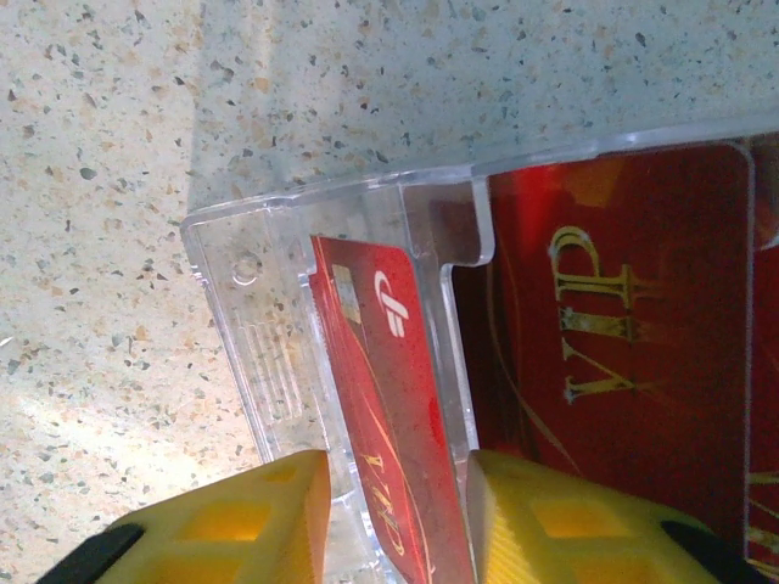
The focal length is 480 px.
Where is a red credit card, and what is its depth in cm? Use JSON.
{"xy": [623, 260], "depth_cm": 6.4}
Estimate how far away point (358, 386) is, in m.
0.106
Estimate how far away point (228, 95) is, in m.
0.123
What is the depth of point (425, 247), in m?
0.078
